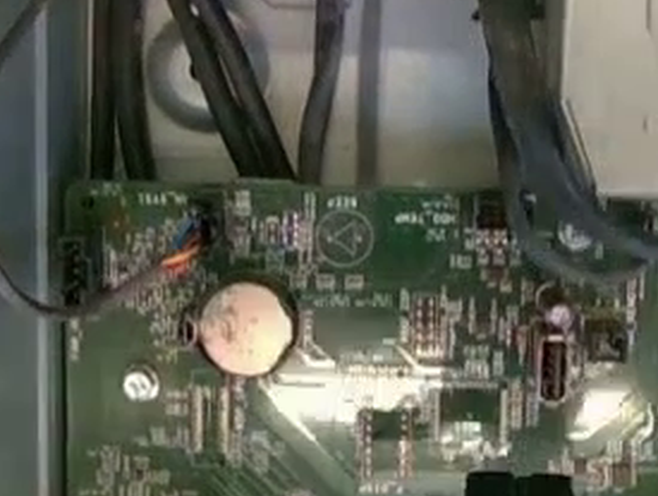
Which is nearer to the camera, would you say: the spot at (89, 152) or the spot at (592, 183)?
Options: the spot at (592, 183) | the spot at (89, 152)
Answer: the spot at (592, 183)
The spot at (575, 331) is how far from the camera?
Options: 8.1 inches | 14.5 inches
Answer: 8.1 inches
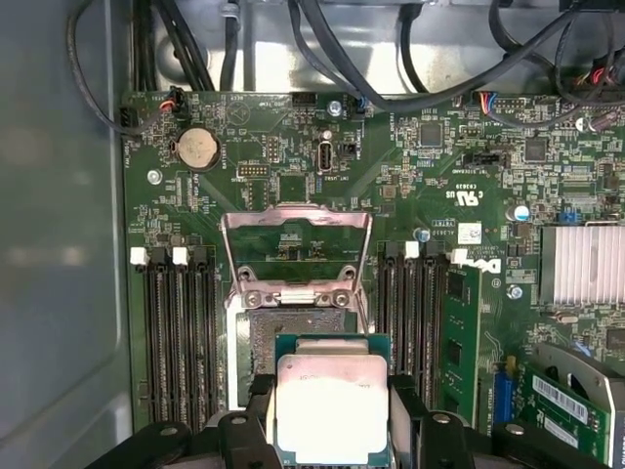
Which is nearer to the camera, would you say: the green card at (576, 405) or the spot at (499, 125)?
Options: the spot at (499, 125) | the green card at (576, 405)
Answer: the green card at (576, 405)
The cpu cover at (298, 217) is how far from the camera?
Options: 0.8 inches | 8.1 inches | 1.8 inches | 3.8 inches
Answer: 8.1 inches
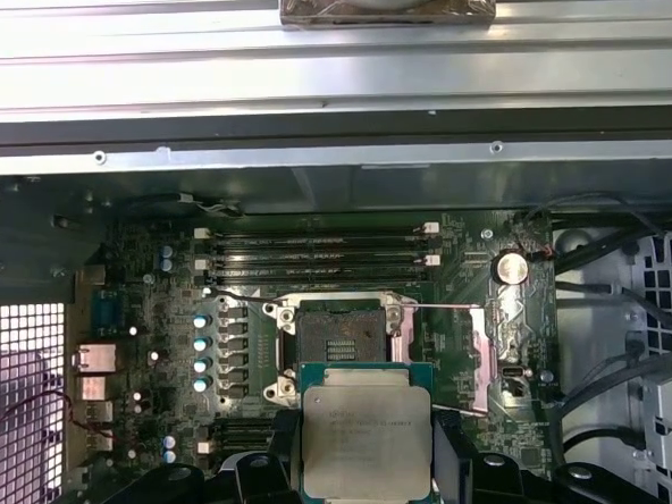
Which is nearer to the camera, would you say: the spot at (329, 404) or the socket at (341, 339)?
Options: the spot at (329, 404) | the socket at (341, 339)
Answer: the spot at (329, 404)
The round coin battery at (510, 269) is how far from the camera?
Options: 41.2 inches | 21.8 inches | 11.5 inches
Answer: 11.5 inches
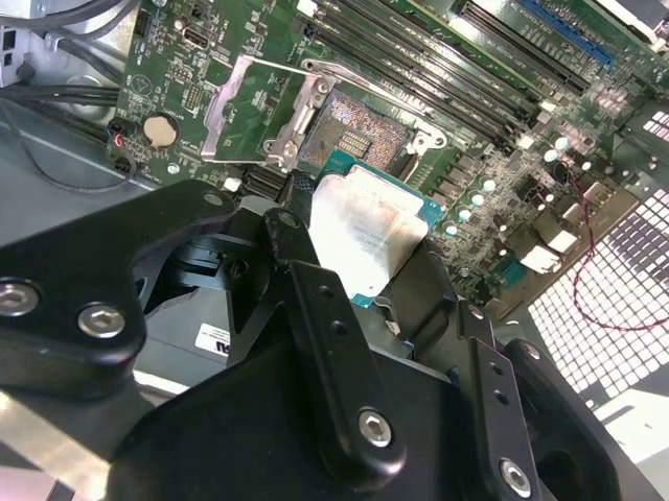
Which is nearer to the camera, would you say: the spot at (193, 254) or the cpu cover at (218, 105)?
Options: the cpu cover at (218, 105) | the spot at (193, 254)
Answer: the spot at (193, 254)
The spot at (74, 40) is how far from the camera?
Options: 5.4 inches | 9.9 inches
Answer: 9.9 inches
